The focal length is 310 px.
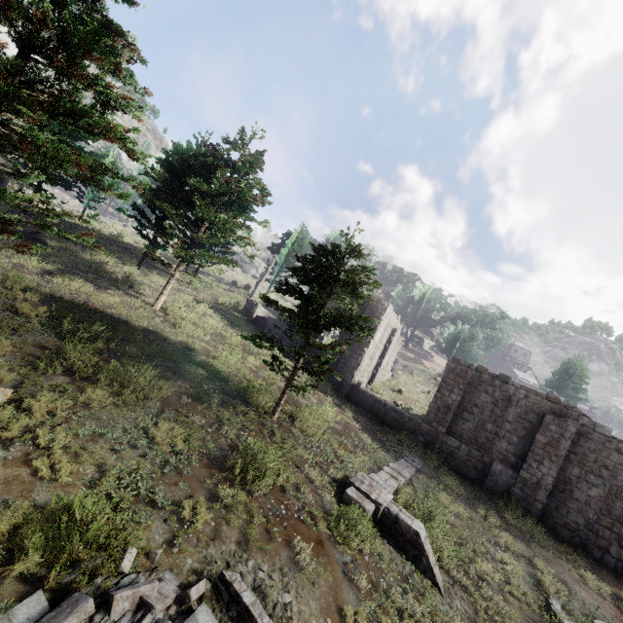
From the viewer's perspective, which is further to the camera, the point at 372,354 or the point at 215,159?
the point at 372,354

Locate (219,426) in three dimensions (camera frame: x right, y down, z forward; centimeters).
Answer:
(-291, 365, 987)

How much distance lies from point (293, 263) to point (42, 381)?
3040 centimetres

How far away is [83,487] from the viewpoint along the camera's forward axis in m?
5.83

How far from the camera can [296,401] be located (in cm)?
1491

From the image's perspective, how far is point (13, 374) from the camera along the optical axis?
758cm

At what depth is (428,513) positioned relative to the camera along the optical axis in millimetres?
11125

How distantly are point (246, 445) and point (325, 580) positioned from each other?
13.5 feet

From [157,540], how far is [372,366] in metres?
20.0

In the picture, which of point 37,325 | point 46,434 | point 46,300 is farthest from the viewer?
point 46,300

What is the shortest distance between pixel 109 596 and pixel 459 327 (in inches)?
1849

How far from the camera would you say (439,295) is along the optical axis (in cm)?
5688

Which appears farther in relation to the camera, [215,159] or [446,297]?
[446,297]

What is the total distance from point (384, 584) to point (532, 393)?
13.8 metres

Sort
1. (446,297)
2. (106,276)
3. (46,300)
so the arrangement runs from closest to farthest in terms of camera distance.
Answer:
(46,300) < (106,276) < (446,297)

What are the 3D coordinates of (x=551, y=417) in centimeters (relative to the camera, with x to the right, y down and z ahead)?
(1200, 528, 1558)

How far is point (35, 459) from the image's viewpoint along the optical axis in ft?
19.1

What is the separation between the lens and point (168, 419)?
9109mm

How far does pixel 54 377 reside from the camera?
8.19 meters

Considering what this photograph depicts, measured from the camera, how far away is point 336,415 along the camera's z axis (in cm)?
1600

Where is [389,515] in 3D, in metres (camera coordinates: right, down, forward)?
(2.38, 6.19, 9.45)

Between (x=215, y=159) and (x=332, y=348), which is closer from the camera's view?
(x=332, y=348)

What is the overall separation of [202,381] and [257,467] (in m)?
5.07
